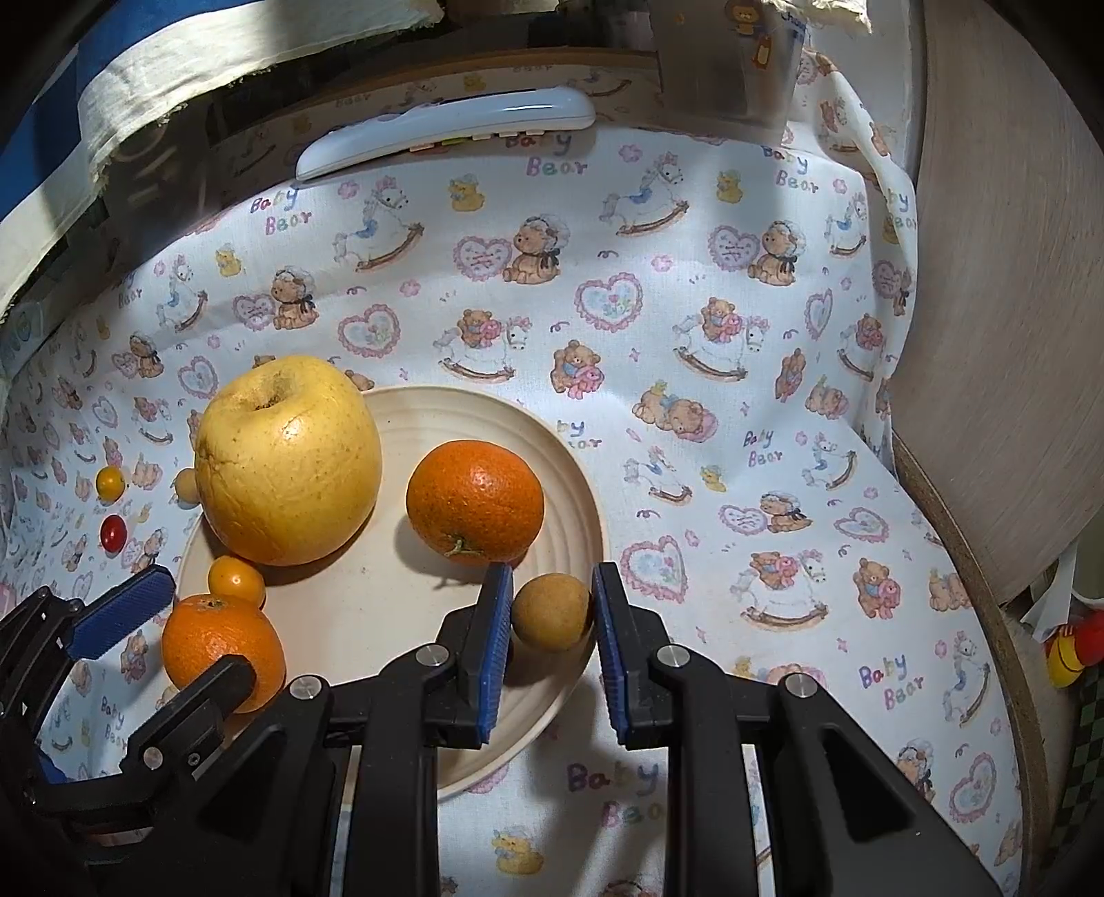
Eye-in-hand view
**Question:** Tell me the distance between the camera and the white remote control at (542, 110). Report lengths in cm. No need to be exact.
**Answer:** 13 cm

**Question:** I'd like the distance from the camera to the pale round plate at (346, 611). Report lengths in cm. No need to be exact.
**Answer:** 15 cm

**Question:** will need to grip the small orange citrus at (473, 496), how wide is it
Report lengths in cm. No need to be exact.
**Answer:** 5 cm

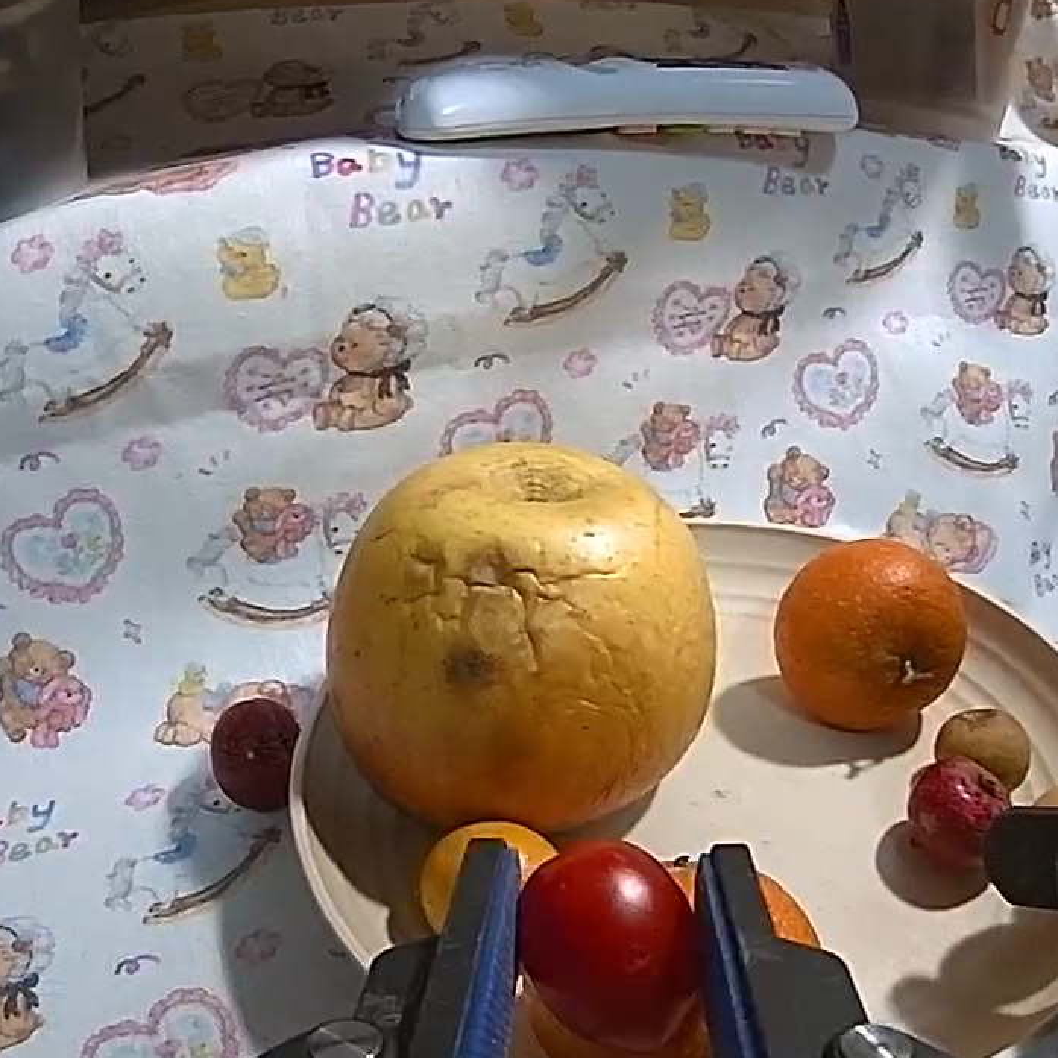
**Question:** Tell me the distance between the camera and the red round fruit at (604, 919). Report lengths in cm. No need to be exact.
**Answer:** 11 cm

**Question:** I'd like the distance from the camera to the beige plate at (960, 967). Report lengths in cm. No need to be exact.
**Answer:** 18 cm

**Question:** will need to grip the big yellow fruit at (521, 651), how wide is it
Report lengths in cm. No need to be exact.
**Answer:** 8 cm

